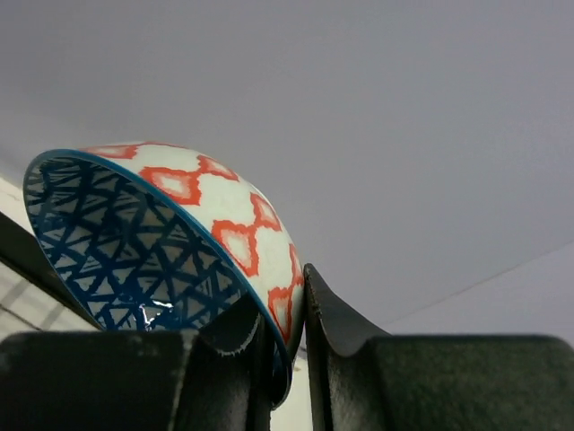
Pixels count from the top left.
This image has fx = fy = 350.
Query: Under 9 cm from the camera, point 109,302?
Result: nope
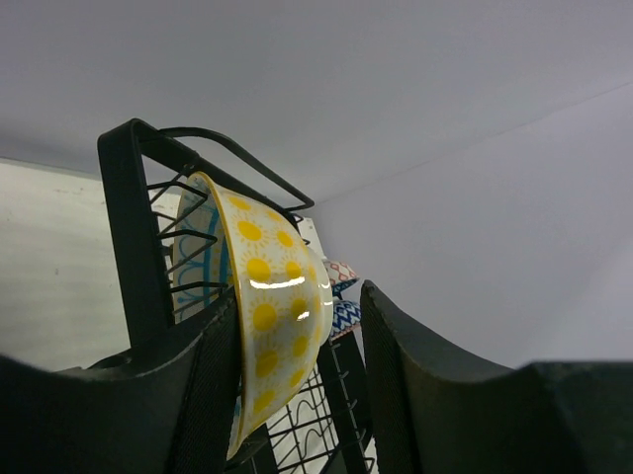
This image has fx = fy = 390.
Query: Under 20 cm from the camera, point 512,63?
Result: nope
